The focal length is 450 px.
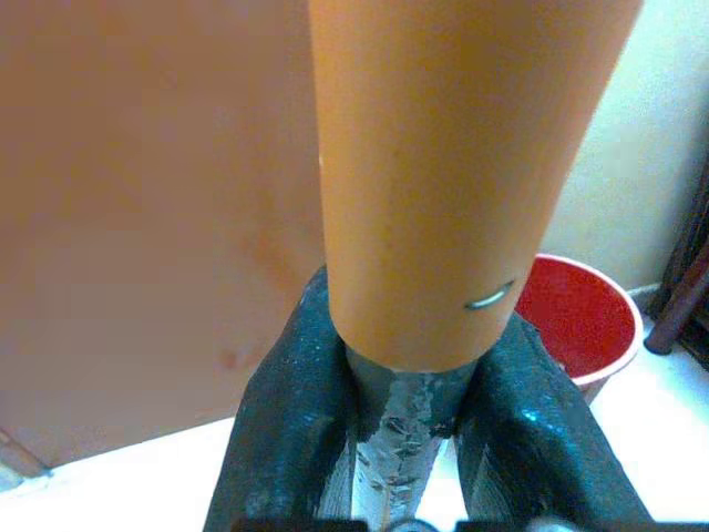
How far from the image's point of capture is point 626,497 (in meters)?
0.056

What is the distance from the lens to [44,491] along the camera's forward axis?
85.7cm

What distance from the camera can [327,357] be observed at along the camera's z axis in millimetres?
67

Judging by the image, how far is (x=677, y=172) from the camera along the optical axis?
84.2 cm

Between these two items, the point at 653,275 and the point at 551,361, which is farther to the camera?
the point at 653,275

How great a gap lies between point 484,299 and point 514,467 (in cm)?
2.3

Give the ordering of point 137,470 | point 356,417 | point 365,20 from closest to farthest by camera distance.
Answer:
point 365,20, point 356,417, point 137,470

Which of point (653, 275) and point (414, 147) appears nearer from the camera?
point (414, 147)

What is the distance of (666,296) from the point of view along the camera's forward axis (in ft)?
3.308

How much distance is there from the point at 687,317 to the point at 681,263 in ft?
0.395

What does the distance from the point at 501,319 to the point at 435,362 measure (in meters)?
0.011

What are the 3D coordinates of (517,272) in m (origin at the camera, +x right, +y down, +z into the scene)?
(0.022, 0.001, 0.062)

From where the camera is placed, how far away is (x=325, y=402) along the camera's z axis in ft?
0.202

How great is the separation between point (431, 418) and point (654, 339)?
1082 mm

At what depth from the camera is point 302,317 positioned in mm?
72

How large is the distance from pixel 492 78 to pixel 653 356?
3.584ft

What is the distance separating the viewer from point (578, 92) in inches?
1.96

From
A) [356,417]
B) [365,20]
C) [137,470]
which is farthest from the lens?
[137,470]

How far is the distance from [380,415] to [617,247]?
3.373 ft

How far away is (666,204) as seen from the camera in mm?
891

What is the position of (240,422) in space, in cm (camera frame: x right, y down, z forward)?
(-1.6, 2.2, 6.2)

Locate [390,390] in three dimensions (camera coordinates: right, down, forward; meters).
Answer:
(0.005, 0.019, 0.067)

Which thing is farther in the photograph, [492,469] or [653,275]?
[653,275]
